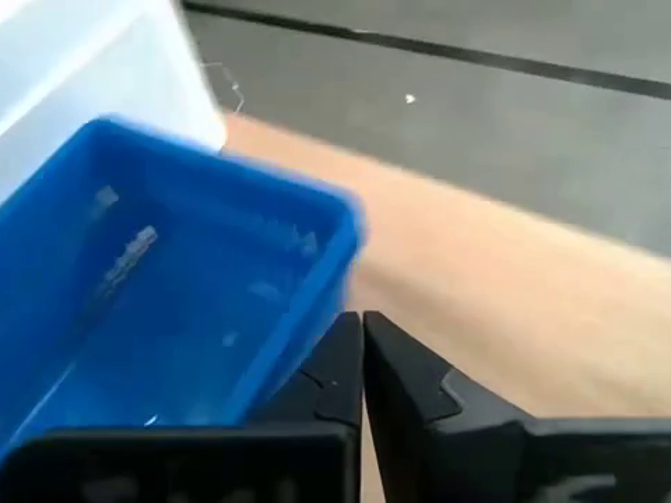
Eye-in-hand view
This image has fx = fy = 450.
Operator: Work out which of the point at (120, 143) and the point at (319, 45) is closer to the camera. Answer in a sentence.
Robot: Out of the point at (120, 143) and the point at (319, 45), closest to the camera is the point at (120, 143).
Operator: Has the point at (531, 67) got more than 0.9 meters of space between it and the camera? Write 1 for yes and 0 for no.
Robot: 1
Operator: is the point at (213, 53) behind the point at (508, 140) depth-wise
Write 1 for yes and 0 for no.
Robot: 1
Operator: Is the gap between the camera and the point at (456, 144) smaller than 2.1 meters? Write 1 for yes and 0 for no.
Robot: 1
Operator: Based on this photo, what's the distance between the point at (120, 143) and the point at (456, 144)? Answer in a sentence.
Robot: The straight-line distance between the point at (120, 143) and the point at (456, 144) is 1.5 meters.
